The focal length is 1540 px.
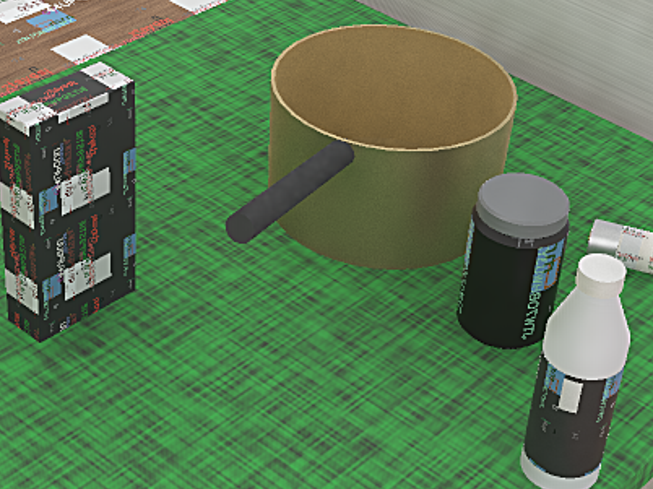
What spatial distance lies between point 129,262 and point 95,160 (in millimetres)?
110

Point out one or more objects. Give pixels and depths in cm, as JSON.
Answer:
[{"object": "bottle", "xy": [577, 380], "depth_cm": 98.2}, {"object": "box", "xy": [67, 199], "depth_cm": 108.1}, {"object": "pot", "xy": [384, 109], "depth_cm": 136.5}, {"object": "jar", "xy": [514, 260], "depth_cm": 110.4}]

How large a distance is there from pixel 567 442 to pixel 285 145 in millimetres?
350

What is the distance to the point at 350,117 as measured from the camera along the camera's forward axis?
4.479 feet

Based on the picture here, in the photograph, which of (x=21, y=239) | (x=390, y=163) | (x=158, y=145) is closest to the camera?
(x=21, y=239)

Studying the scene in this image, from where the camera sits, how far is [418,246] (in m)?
1.220

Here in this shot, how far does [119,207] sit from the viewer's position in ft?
3.698

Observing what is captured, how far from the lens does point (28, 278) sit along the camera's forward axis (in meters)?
1.103

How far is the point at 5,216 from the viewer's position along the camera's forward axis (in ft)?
3.572

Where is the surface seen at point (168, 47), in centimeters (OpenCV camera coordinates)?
(-15.3, -19.0, 149.3)

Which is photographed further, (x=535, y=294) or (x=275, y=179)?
(x=275, y=179)

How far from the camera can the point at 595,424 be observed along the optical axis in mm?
1006

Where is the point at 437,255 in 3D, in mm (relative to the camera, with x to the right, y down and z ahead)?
(89, 9, 1234)

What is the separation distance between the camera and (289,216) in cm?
124.8

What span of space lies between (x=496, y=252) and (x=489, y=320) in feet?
0.203

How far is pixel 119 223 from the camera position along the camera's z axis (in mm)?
1136

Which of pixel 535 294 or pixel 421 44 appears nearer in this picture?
pixel 535 294

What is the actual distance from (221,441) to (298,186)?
7.30 inches
